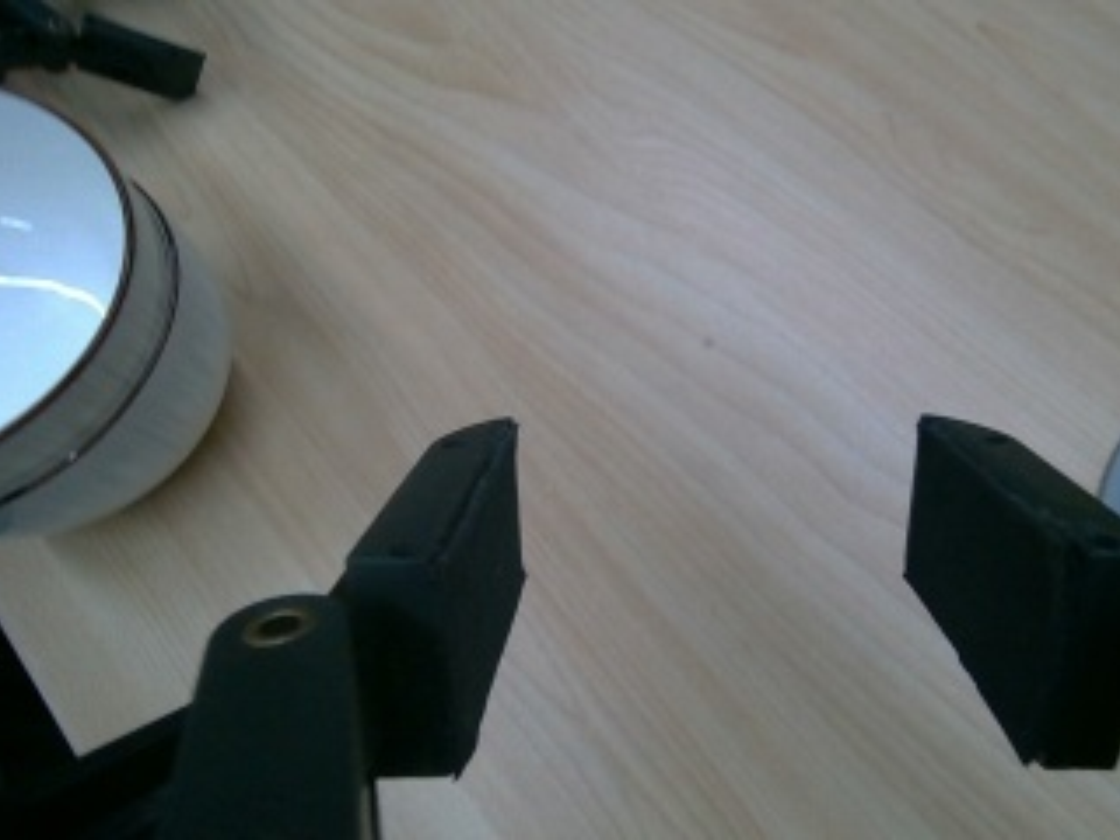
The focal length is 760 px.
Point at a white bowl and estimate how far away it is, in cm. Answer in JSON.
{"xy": [68, 323], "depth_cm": 19.1}
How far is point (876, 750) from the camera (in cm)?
22.3
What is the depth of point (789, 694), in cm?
23.0
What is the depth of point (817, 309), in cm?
27.5
